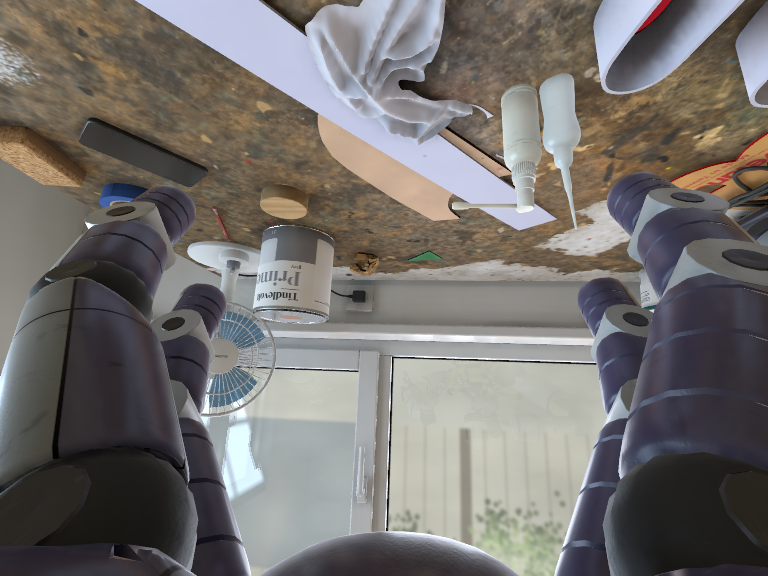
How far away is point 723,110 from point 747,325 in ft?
1.651

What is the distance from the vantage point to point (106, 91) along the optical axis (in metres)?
0.421

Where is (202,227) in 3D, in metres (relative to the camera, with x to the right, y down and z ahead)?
(-0.393, -0.131, 0.791)

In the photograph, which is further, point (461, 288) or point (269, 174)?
point (461, 288)

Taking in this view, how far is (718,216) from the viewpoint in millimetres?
124

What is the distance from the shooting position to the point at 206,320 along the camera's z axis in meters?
0.195

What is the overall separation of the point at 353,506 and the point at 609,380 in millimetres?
1097

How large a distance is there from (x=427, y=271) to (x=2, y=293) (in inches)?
49.77

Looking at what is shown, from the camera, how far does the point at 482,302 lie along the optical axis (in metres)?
1.105

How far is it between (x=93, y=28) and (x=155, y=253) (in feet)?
1.193

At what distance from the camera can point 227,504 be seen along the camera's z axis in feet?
0.382

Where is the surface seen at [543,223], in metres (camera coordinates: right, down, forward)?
(0.308, -0.125, 0.705)

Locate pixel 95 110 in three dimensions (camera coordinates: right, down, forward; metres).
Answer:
(-0.358, -0.220, 0.453)

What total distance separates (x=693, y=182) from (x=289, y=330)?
37.93 inches

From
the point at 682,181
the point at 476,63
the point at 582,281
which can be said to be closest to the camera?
the point at 476,63

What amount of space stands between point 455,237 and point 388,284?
1.324ft

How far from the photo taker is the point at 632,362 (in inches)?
5.88

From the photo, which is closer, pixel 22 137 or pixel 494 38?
pixel 494 38

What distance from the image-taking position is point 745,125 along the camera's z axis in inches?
17.03

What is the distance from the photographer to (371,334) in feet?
3.544

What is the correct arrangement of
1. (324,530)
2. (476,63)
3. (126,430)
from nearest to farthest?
1. (126,430)
2. (476,63)
3. (324,530)

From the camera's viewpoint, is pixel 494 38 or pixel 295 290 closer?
pixel 494 38

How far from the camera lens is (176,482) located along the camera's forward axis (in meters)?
0.062
